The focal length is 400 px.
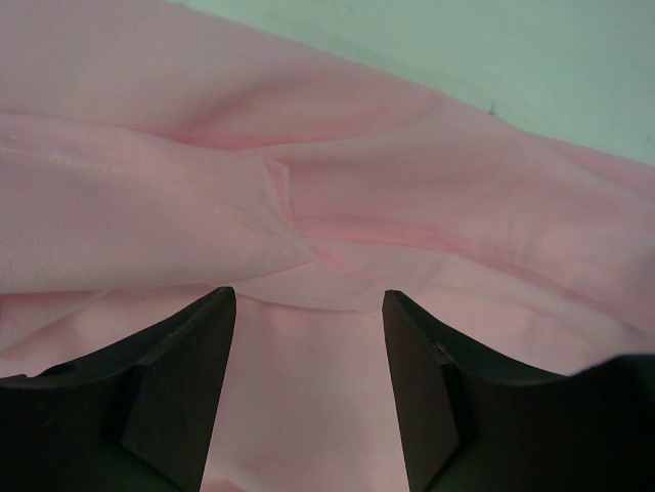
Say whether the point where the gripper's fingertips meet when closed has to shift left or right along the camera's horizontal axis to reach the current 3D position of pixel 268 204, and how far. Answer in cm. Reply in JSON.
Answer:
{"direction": "left", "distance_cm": 2.1}

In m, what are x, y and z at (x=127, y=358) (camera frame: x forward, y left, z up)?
(0.083, 0.041, -0.022)

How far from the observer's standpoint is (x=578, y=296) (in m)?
0.286

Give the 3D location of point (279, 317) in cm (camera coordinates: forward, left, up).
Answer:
(22.2, 2.4, -3.6)

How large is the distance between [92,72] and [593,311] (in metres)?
0.352

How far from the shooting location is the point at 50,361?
0.633ft

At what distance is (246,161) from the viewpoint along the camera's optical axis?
189 mm

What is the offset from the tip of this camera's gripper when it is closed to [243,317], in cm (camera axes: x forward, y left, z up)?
(6.6, 3.8, -1.8)

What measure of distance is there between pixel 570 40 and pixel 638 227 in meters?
0.147

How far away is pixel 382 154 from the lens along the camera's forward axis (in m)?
0.222

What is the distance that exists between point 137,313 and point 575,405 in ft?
0.659

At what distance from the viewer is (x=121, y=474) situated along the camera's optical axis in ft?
0.238

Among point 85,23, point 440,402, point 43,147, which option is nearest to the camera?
point 440,402

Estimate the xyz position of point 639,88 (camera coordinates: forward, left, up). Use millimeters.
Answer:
(288, -230, 119)

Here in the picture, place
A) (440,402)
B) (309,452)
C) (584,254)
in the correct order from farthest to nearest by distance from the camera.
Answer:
(584,254) → (309,452) → (440,402)

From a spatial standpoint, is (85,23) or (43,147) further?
(85,23)

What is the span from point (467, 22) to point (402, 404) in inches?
9.18

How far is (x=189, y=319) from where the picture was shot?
0.109 metres

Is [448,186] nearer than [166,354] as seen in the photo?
No

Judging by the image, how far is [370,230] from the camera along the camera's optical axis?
0.769 ft

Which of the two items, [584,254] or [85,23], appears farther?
[584,254]

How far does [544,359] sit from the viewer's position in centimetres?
28.4

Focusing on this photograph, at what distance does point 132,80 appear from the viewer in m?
0.185

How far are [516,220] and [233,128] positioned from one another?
7.41 inches

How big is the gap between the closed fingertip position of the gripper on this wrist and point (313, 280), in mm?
73

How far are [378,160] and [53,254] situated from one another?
0.160 metres

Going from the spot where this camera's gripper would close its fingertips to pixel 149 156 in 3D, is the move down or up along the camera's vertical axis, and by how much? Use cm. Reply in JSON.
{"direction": "up", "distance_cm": 5.8}
